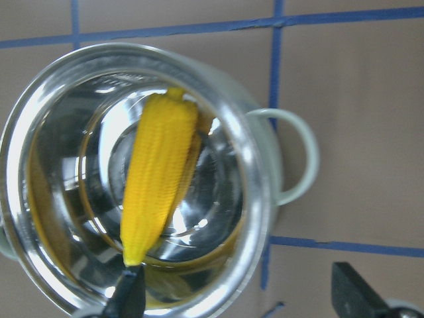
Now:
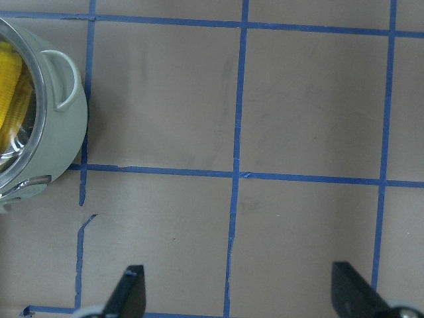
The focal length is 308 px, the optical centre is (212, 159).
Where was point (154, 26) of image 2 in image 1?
[381, 26]
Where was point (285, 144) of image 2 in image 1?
out of view
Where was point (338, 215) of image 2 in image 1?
out of view
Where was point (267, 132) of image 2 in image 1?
out of view
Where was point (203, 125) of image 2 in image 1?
out of view
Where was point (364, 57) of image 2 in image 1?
out of view
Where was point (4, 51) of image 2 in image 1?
[176, 100]
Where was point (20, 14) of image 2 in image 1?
[174, 29]
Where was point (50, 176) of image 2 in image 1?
hidden
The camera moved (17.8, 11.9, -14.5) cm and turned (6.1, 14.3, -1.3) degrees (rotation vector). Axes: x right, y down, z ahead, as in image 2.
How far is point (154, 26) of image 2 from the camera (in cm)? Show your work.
Same point in image 1: (381, 26)
Lens distortion: small
Without the rotation = (381, 26) rotated by (-6.1, -14.3, 1.3) degrees = (289, 76)
Disparity in x = 289 - 154 = 135 px
Pixels from centre = 289 - 212 = 77 px
Depth = (focal length · move right - pixels from centre · move ahead) / disparity = (308 · 17.8 - 77 · (-14.5)) / 135 = (5482.4 - (-1116.5)) / 135 = 6598.9 / 135 = 48.9 cm
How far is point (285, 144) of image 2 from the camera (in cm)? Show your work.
Same point in image 1: out of view, so can't triangulate
Estimated depth ≈ 49.2 cm
